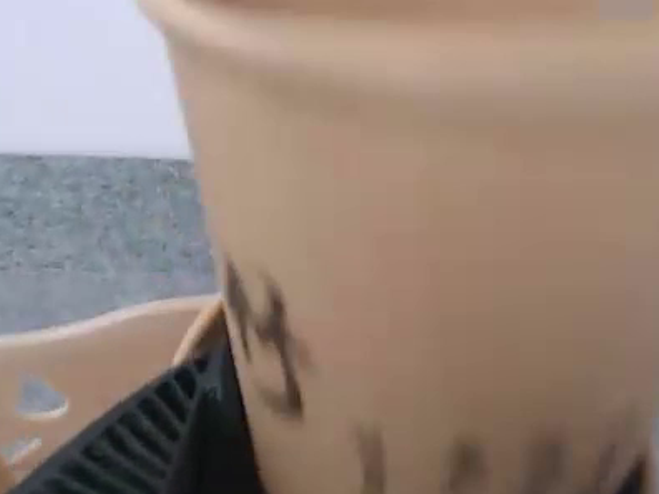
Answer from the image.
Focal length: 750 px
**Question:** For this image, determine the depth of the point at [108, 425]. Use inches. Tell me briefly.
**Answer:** Around 4.0 in.

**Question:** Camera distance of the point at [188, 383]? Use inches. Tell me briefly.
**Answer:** Roughly 4.5 in.

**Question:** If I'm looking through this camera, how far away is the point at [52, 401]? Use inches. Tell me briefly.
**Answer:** Close to 7.1 in.

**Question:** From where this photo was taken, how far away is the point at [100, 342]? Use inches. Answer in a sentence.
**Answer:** It's 6.6 in away.

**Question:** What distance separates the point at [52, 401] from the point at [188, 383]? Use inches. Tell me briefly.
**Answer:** ~3.2 in

